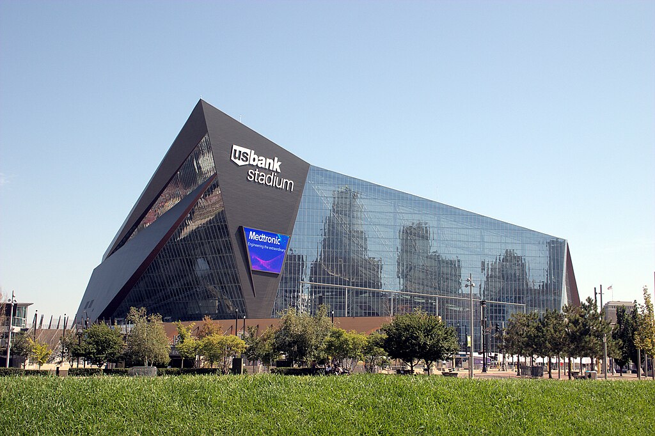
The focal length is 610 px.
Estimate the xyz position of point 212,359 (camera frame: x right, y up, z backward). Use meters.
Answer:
(-9.75, -11.97, -51.66)

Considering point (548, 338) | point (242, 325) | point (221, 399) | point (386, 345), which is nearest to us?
point (221, 399)

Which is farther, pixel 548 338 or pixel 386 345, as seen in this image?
pixel 548 338

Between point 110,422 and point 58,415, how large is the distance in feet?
4.48

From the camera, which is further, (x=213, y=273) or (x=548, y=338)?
(x=213, y=273)

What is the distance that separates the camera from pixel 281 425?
17.3 m

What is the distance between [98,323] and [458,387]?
220ft

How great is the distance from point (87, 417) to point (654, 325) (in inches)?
2158

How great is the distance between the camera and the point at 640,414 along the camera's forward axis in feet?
76.5

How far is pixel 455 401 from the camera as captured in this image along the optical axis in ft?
65.2

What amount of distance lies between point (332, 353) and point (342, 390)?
34830 mm

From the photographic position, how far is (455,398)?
20.0m

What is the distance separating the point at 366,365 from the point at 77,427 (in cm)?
4644

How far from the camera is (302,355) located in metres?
49.9

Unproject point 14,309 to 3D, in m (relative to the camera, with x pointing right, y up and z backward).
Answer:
(-31.73, -9.24, -61.97)

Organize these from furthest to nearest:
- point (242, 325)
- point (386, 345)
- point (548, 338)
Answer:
point (242, 325)
point (548, 338)
point (386, 345)

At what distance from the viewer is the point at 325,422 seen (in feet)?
58.2

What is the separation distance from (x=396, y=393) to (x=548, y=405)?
19.3ft

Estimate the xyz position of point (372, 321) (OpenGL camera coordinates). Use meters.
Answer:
(5.20, -11.99, -70.56)

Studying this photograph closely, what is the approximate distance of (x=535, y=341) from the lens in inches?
2586

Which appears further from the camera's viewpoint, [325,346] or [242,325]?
[242,325]

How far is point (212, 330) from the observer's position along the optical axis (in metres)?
64.3

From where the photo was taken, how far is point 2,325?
70.6 metres
